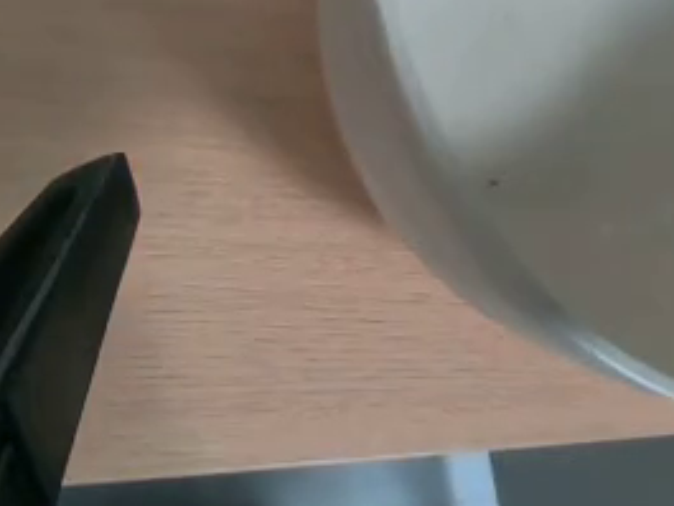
Query: Compare the depth of the spot at (598, 209) and the spot at (202, 405). Which is farther?
Result: spot at (598, 209)
Query: Range to the spot at (273, 316)? (in meters) Just the number.
Result: 0.162
Query: Distance of the spot at (202, 405) relative to the spot at (189, 232)? (in meters) Just the number.
Result: 0.032
Query: So how far away from us is the spot at (278, 72) in this picture? (in meters) Just the number.
Result: 0.168
